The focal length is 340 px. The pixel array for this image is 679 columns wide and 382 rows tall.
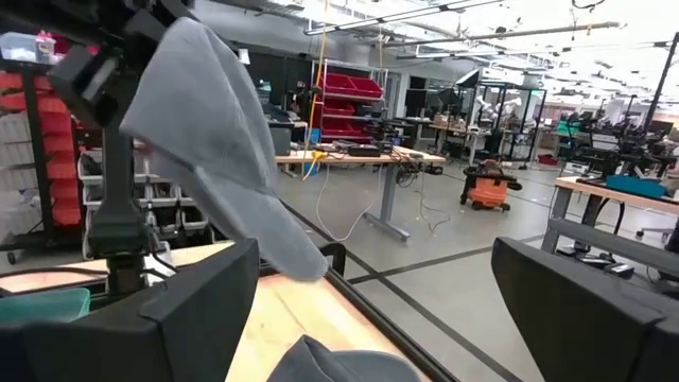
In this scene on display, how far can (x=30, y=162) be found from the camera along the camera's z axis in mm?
2100

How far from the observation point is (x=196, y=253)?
772 millimetres

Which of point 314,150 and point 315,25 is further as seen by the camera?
point 315,25

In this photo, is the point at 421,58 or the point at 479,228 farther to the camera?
the point at 421,58

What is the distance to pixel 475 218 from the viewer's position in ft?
12.84

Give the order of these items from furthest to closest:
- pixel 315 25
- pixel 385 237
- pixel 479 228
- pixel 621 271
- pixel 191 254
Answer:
pixel 315 25 → pixel 479 228 → pixel 385 237 → pixel 621 271 → pixel 191 254

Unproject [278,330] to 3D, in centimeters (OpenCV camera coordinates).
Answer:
(-10.3, 22.6, 56.3)

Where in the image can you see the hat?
[218, 138]

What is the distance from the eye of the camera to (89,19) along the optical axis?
0.26m

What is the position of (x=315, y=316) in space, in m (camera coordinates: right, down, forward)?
(-0.045, 0.218, 0.604)

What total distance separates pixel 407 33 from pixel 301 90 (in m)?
2.09

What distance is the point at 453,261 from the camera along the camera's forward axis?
2.81 metres

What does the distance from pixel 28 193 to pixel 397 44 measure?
513.6cm

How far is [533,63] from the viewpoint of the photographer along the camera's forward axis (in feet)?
17.93

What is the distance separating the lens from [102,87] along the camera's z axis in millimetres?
249

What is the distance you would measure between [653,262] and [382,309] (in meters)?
1.60

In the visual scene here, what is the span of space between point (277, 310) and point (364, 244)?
7.898 feet

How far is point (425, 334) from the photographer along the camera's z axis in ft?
6.25
